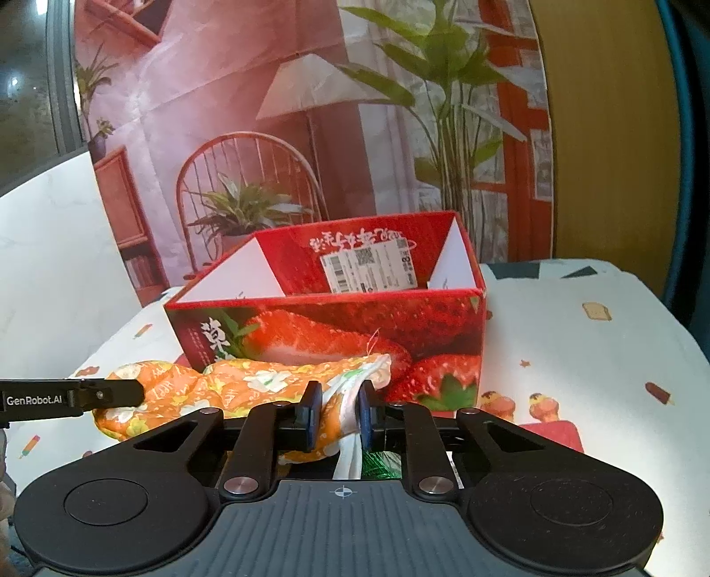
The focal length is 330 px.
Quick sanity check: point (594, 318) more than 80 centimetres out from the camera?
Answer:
No.
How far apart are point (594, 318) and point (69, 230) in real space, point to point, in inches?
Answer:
Somewhere around 58.2 inches.
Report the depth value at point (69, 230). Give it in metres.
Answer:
I'd estimate 0.890 metres.
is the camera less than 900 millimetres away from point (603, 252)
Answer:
Yes.
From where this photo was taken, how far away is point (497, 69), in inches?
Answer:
18.0 inches or so.
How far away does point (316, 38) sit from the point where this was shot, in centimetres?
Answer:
Depth: 50.4 centimetres.
